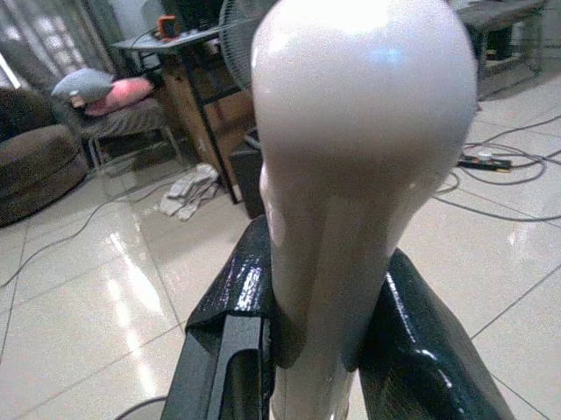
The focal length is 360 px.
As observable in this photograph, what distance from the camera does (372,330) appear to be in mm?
64

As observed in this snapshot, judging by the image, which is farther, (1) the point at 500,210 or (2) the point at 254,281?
(1) the point at 500,210

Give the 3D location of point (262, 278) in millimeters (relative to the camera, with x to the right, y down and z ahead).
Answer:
(-4, 12, 64)

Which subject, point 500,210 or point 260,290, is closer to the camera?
point 260,290

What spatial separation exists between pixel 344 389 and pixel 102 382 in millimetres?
1023

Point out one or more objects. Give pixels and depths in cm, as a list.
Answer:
- pale broom handle (350, 176): 5.7 cm

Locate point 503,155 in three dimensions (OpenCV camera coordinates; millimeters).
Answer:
(784, -196, 1260)

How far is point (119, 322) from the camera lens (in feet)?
3.45

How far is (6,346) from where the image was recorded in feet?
3.53

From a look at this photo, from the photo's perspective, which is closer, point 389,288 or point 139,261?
point 389,288

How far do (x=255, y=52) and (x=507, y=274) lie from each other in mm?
1022

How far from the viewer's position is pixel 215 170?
1.51 meters

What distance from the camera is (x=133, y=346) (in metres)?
0.97

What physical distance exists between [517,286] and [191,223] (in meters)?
1.08

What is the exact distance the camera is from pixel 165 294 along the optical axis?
110.6 cm

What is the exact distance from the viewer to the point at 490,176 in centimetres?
118.6

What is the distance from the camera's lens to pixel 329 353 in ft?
0.22

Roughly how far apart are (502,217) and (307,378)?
1146 mm
